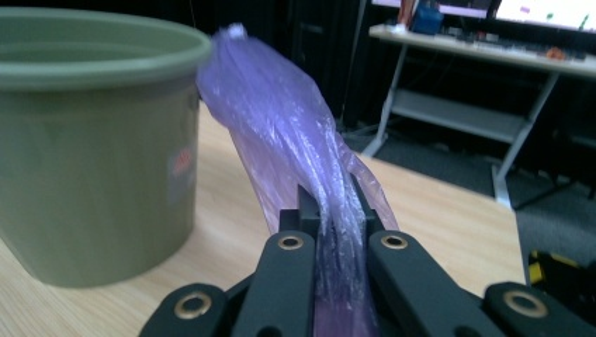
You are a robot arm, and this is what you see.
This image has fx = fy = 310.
Checking: how far is point <515, 25> from point <363, 153>, in metres?

1.01 meters.

Compute the depth of point <363, 153> in camera coordinates. Report lengths in metres.

1.90 meters.

Which of these is closer to the viewer: point <515, 25> or point <249, 260>?

Point <249, 260>.

Tell me: point <304, 268> or point <388, 120>, which is nearer the camera?

Point <304, 268>.

which is deeper point <591, 211> or point <402, 256>

Point <591, 211>.

Can you estimate how far point <591, 211> is from point <388, 120>, in metres?

1.21 meters.

